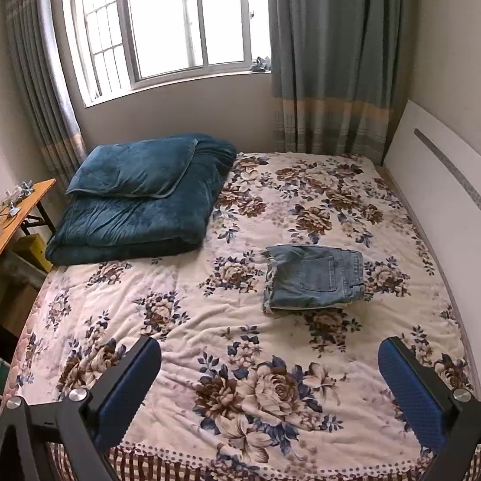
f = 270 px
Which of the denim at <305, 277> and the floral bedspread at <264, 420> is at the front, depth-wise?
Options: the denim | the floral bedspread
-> the floral bedspread
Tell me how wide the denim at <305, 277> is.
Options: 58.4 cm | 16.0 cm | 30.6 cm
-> 30.6 cm
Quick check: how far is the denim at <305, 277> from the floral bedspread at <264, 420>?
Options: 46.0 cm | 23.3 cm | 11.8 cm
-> 46.0 cm
